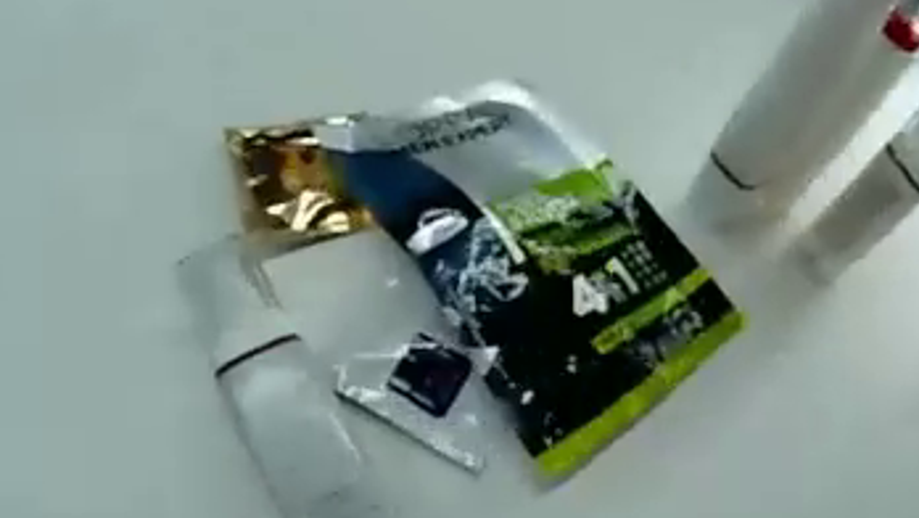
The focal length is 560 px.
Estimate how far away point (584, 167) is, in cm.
23.2
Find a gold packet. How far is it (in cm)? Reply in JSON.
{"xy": [286, 183], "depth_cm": 20.8}
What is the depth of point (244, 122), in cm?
22.7
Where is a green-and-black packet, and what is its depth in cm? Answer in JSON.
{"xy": [550, 289], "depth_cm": 19.6}
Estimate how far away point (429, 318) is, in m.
0.189
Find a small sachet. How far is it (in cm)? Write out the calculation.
Pixel: (418, 387)
Edges: (401, 430), (452, 347)
Size in the image = sqrt((452 - 401)^2 + (430 - 347)^2) = 97 px
Physical size ≈ 3.2 cm
Depth = focal length * physical size / size in the image = 560 * 3.2 / 97 = 18.5 cm
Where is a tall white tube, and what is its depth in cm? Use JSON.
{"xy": [814, 64], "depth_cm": 14.0}
